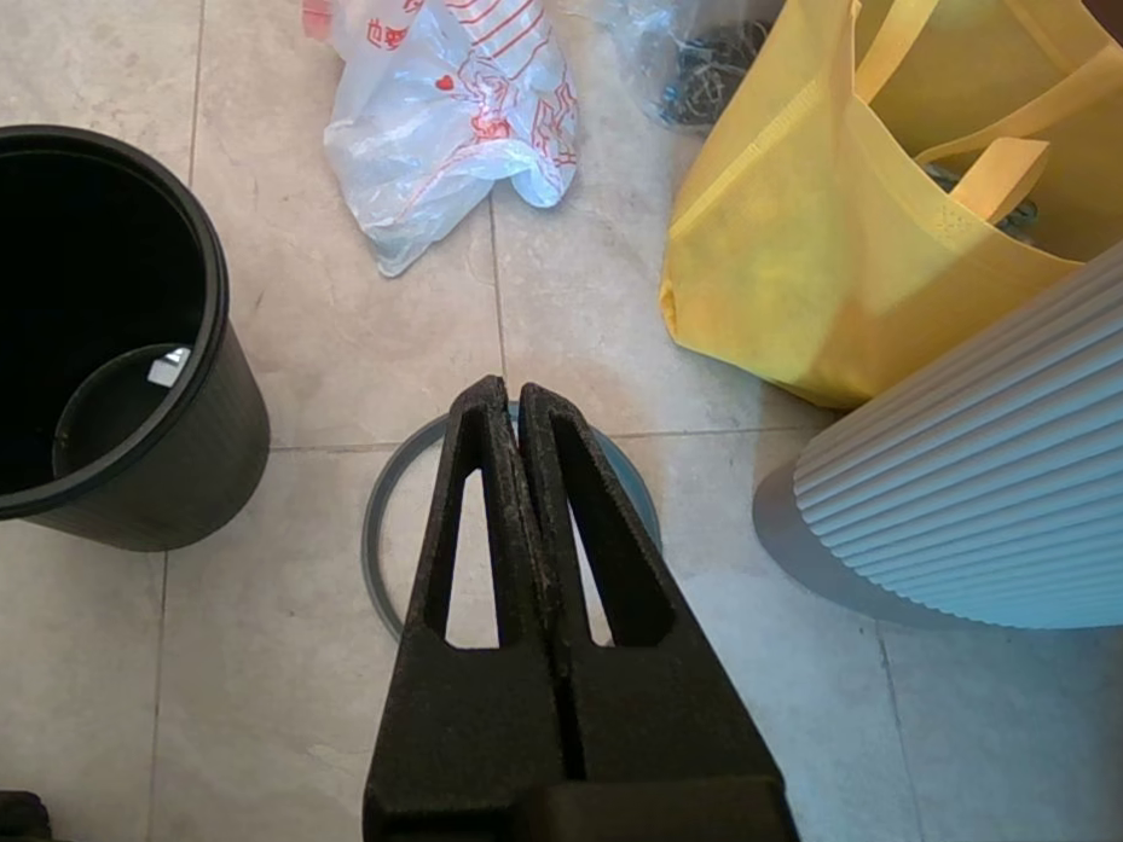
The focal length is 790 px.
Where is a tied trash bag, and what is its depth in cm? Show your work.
Position in the image: (453, 106)
Endpoints: (324, 142), (575, 101)
Size in the image = sqrt((575 - 324)^2 + (142 - 101)^2) = 254 px
Real size ≈ 23.9 cm
Distance = focal length * real size / size in the image = 790 * 23.9 / 254 = 74.3 cm
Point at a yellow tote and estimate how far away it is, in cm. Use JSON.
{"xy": [840, 269], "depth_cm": 56.0}
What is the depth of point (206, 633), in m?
0.648
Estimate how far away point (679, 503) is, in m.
0.700
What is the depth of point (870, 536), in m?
0.536
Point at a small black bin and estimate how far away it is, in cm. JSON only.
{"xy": [18, 382], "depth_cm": 64.1}
